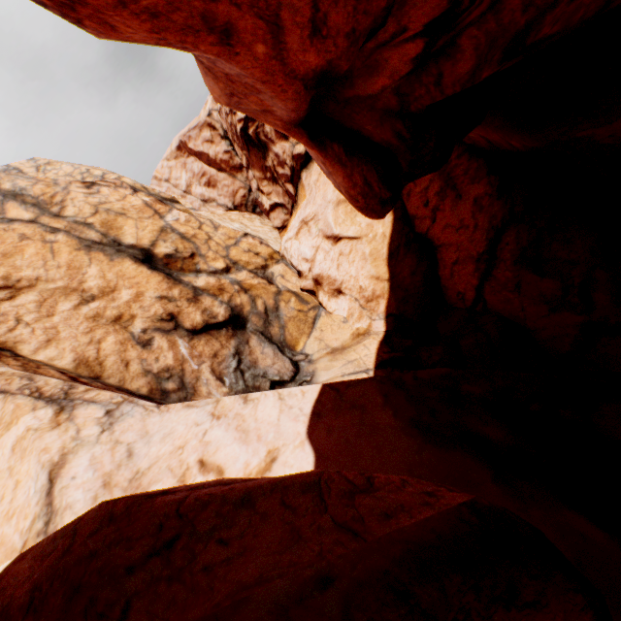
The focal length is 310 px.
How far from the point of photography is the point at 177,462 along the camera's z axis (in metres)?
6.25

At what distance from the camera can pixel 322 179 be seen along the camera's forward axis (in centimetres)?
1784

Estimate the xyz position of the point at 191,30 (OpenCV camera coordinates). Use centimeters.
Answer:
(-94, -220, 245)

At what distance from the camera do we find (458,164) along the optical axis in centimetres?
1245

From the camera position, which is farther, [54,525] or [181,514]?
[54,525]

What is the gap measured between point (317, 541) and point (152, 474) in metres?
6.28

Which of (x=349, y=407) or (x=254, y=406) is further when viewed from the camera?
(x=254, y=406)

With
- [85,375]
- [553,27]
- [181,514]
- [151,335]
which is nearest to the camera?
[181,514]

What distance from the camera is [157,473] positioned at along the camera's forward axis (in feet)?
20.5

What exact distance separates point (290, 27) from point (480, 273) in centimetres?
1249

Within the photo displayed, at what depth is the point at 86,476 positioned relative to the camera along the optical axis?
639cm

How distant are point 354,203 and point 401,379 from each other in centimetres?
418

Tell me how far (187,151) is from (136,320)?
1038 inches

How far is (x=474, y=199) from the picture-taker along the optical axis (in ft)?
40.3

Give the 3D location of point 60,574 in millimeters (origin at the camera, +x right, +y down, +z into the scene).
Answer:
(-994, 1052, 1235)

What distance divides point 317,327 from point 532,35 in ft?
47.4

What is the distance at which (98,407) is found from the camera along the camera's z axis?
8.25m

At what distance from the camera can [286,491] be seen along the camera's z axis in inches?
67.6

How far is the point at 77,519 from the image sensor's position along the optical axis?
5.38 ft

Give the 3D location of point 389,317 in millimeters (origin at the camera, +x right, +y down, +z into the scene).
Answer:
(3900, 359, 15312)

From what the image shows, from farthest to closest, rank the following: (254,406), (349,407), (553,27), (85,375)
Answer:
(85,375) → (254,406) → (349,407) → (553,27)

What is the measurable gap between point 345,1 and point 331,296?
48.0 ft
